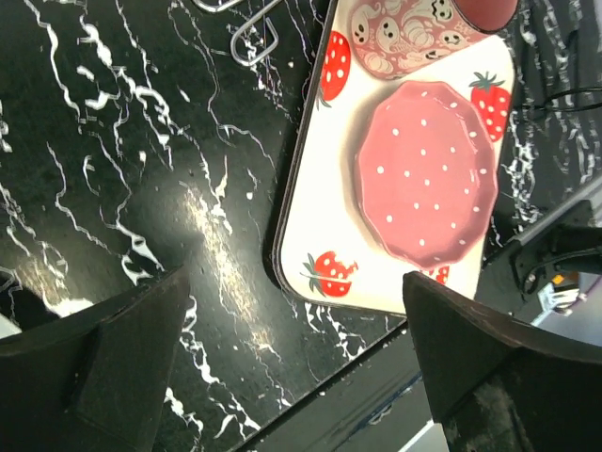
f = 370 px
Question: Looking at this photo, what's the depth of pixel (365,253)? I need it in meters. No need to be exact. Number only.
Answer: 0.37

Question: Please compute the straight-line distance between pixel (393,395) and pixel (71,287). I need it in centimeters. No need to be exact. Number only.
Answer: 33

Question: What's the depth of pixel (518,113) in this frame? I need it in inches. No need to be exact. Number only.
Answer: 19

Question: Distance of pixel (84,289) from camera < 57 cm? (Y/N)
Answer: Y

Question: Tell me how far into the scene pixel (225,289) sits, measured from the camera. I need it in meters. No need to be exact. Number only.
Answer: 0.31

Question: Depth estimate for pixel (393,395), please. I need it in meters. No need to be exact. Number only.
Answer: 0.40

